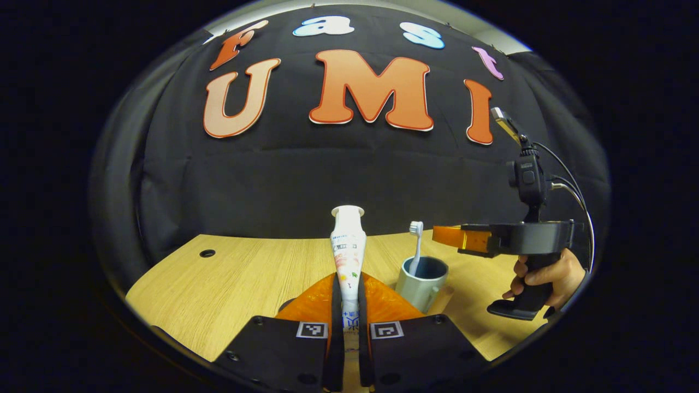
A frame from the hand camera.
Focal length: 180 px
farther from camera: the blue-grey cup seen at (421, 281) or the toothpaste tube seen at (348, 251)?
blue-grey cup

farther from camera: the counter seen at (229, 273) or the spot at pixel (492, 164)?
spot at pixel (492, 164)

farther from camera: the spot at pixel (309, 220) or the spot at pixel (302, 149)?
spot at pixel (309, 220)

farther from camera: the spot at pixel (312, 162) or the spot at pixel (313, 305)?
spot at pixel (312, 162)

farther from camera: the spot at pixel (267, 212) or the spot at pixel (349, 275)?
spot at pixel (267, 212)

What is the distance between the counter seen at (229, 273) and the blue-grey cup seen at (421, 281), measured point to point (cm)? A rough figure will do. Just the number.
43

Tell me the distance between the toothpaste tube seen at (348, 251) and the spot at pixel (302, 149). Use cm. A rough figure will do. Just the number.
43

